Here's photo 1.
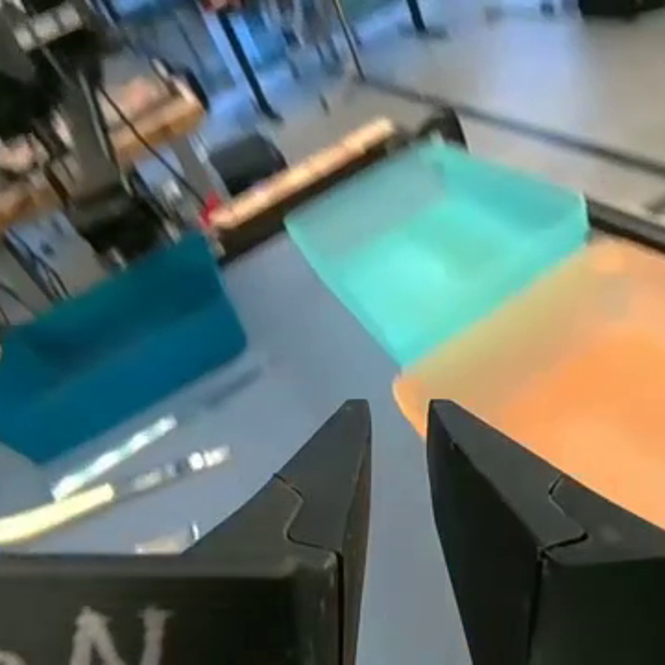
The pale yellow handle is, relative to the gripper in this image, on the left.
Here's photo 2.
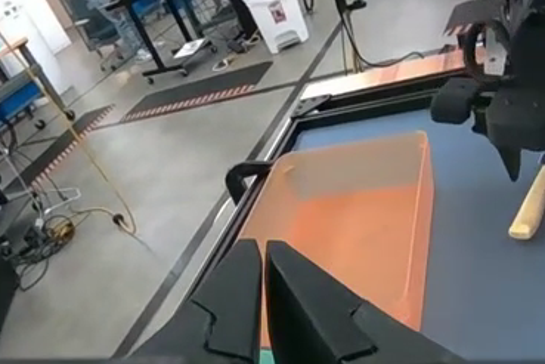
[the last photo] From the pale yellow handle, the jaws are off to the left as seen in the photo.
